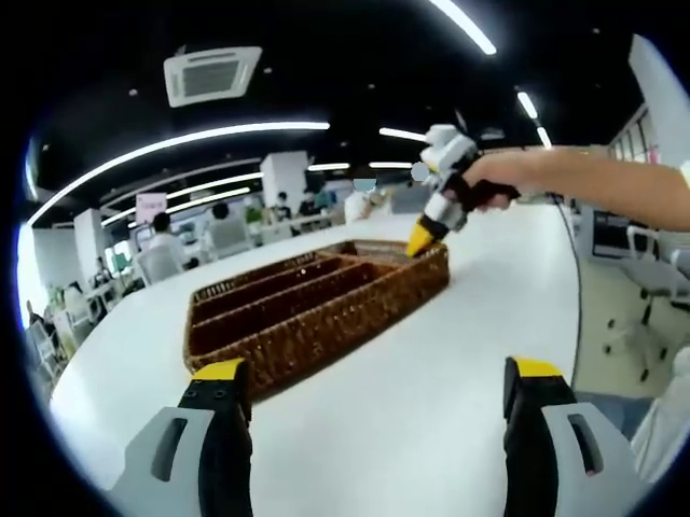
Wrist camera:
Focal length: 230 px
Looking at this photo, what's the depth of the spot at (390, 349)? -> Around 200 mm
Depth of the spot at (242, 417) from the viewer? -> Around 66 mm
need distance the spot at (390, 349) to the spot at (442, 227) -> Around 159 mm
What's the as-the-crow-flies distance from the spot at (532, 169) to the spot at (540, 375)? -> Around 231 mm
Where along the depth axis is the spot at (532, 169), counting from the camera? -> Around 194 mm
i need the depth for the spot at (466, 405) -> Around 122 mm
